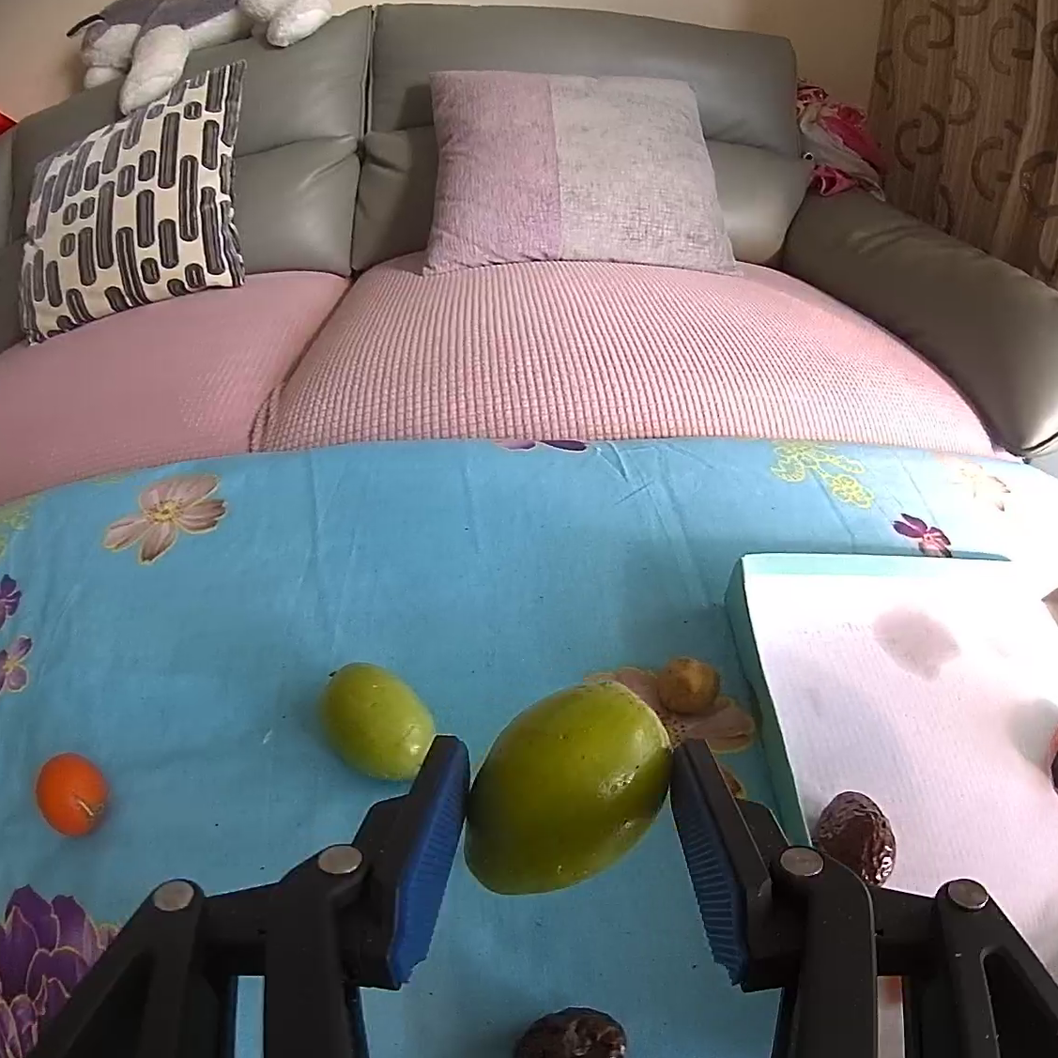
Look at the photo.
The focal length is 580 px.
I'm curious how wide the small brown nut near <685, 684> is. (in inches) 1.1 in
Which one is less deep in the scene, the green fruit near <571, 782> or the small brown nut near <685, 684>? The green fruit
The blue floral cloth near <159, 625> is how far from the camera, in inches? 9.7 in
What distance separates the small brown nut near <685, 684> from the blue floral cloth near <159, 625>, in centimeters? 26.2 cm
